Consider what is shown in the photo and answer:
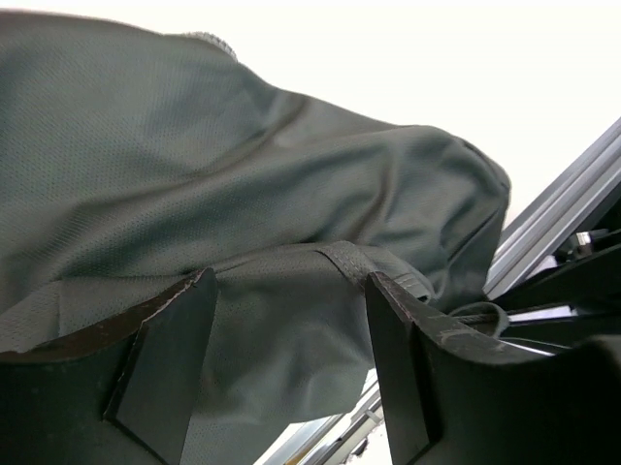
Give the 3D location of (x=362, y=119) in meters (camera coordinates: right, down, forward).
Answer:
(0.032, -0.063, 0.206)

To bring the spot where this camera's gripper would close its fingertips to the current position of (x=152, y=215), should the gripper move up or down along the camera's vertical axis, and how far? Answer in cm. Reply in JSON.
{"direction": "up", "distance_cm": 2.4}

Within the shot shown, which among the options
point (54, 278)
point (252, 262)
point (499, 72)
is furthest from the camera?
point (499, 72)

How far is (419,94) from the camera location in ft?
0.75

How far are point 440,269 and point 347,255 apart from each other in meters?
0.08

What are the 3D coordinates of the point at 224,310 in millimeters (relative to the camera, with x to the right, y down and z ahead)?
(-33, 31, 159)

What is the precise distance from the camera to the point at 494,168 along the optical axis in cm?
23.2

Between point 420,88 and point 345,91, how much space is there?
0.05 m

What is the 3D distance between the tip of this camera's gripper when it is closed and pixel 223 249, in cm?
3.3

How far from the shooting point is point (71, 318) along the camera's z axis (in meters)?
0.12

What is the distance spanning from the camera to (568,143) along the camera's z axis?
0.29 metres

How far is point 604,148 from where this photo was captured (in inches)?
12.46

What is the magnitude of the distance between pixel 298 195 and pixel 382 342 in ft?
0.26

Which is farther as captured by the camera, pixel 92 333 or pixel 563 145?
pixel 563 145

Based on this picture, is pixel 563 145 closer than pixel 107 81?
No

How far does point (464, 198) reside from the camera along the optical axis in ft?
0.74

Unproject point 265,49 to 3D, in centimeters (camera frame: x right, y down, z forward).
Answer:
(-1.9, -9.2, 18.7)

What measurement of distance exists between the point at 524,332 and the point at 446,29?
181 millimetres

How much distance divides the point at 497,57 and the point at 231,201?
0.21 m

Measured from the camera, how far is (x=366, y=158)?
0.590 feet

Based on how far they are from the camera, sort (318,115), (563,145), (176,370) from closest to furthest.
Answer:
(176,370)
(318,115)
(563,145)

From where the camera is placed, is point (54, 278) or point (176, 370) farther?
point (54, 278)

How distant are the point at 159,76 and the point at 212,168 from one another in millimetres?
40

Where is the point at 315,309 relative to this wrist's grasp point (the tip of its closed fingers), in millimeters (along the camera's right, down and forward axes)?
(11, 15, 16)

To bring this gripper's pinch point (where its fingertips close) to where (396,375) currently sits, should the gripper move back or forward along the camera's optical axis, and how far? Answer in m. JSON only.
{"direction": "back", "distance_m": 0.049}

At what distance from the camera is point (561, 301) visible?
0.18 m

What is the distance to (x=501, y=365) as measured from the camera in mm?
47
